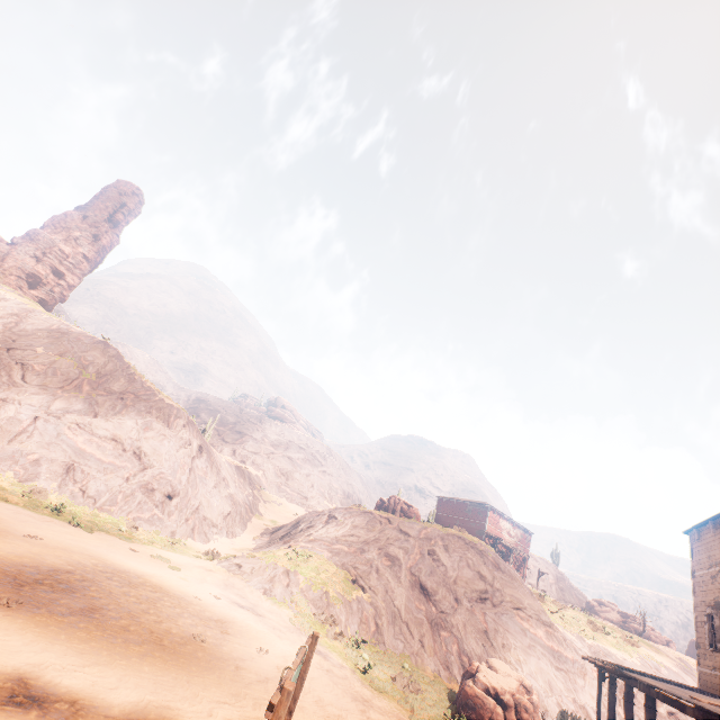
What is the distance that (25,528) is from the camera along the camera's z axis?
14.8 m

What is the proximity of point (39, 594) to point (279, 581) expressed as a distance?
13.3m

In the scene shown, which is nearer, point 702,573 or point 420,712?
point 420,712

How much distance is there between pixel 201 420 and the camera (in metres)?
63.9

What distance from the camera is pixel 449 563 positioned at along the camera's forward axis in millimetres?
26328

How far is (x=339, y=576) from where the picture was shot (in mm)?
23141

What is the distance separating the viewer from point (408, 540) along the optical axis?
2802 centimetres

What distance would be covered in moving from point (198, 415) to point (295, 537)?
42.7 meters

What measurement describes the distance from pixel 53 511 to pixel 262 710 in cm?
1777

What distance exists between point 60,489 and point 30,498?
3.07 m

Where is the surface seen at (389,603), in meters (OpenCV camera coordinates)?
(1.82, 14.85, 21.95)

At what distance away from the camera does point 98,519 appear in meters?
22.1

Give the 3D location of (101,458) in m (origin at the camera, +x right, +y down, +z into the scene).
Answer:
(-18.58, 7.08, 25.91)

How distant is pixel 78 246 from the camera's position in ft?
178

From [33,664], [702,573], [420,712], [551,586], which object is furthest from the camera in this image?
[551,586]

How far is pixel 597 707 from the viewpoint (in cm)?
1717

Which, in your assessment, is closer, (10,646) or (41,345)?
(10,646)

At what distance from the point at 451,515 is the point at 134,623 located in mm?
42491

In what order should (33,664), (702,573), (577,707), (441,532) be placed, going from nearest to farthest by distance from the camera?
(33,664) → (702,573) → (577,707) → (441,532)

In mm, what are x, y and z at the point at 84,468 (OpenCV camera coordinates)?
(-18875, 7450, 24703)

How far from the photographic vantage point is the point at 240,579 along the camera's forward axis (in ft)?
66.3

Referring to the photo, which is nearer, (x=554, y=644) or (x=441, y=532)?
(x=554, y=644)

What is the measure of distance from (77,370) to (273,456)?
3581cm
